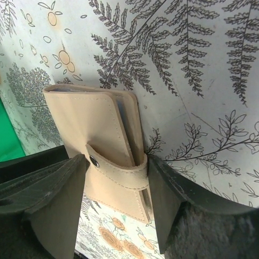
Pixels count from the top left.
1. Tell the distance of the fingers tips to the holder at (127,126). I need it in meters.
0.024
